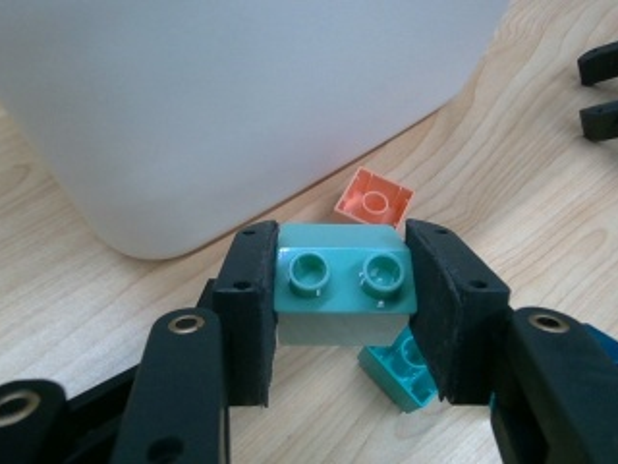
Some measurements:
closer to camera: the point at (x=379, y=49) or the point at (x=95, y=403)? the point at (x=95, y=403)
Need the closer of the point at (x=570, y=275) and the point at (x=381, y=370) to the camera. the point at (x=381, y=370)
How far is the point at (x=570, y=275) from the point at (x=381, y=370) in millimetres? 125 millimeters
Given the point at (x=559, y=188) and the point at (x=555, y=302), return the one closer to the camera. the point at (x=555, y=302)
